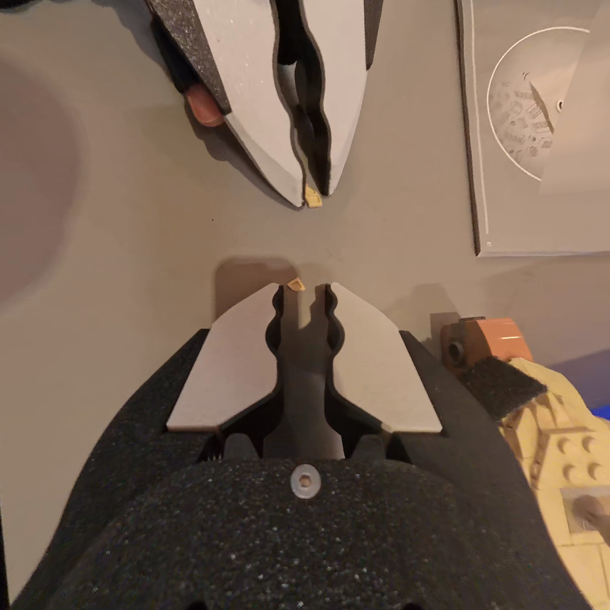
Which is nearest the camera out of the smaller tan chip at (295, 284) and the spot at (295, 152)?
spot at (295, 152)
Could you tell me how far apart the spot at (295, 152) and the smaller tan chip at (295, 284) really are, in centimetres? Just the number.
6.7
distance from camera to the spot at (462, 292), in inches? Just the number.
6.0
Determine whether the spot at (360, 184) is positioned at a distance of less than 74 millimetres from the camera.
nope
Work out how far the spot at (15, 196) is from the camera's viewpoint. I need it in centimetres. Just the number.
14.9
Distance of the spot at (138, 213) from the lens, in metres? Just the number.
0.151
